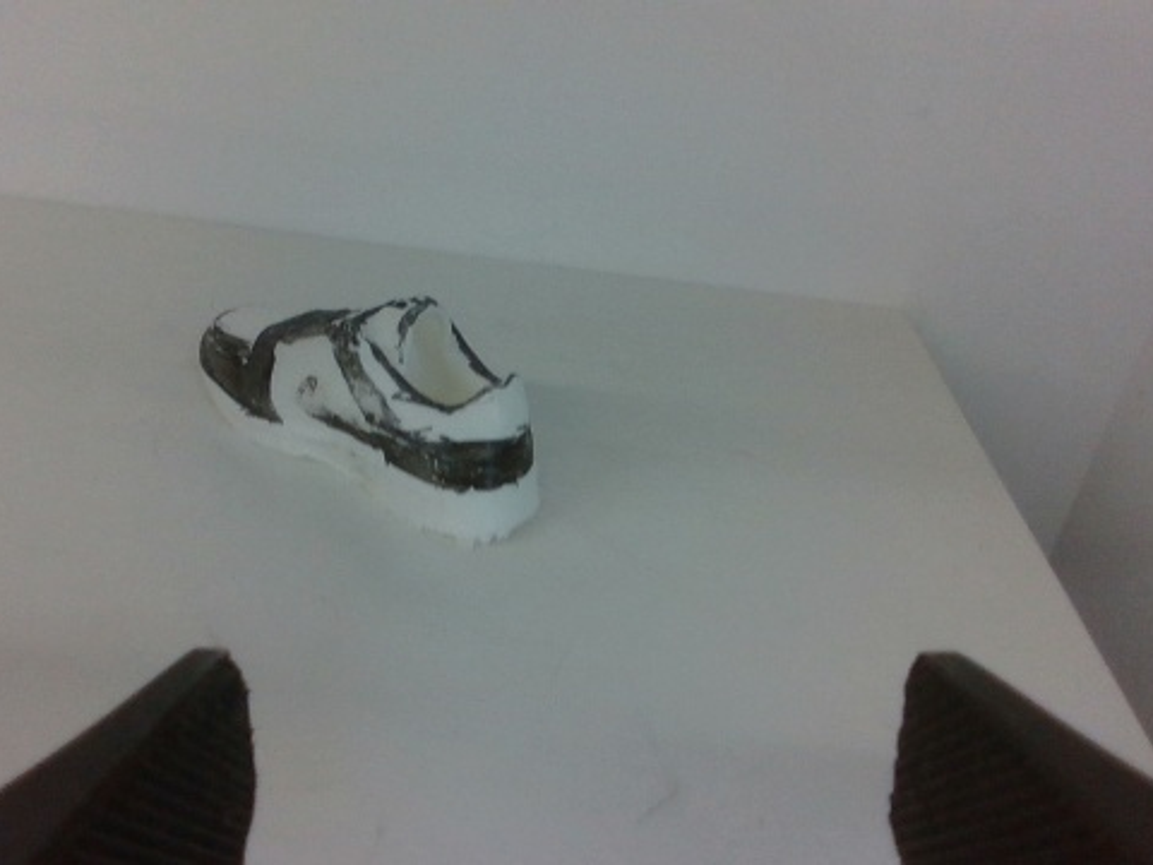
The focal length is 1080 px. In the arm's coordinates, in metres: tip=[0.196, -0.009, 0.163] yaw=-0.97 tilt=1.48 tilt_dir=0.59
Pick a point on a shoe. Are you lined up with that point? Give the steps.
Shoe: pixel (375, 412)
Spot straight below the gripper: below the image
Error right in the image ≈ -0.054 m
Error up in the image ≈ 0.258 m
Image right, in the arm's axes = (cos(yaw), sin(yaw)) = (cos(-0.97), sin(-0.97)) = (0.565, -0.825)
Image up, in the arm's axes = (-sin(yaw), cos(yaw)) = (0.825, 0.565)
Move = error right · image right + error up · image up = -0.054 · (0.565, -0.825) + 0.258 · (0.825, 0.565) = (0.182, 0.190) m
Target = tip + move = (0.196, -0.009) + (0.182, 0.190) = (0.378, 0.181) m
Distance to move = √(0.182² + 0.190²) = 0.263 m
Lined up (within 0.02 m)? 0.263 ≥ 0.02, so no
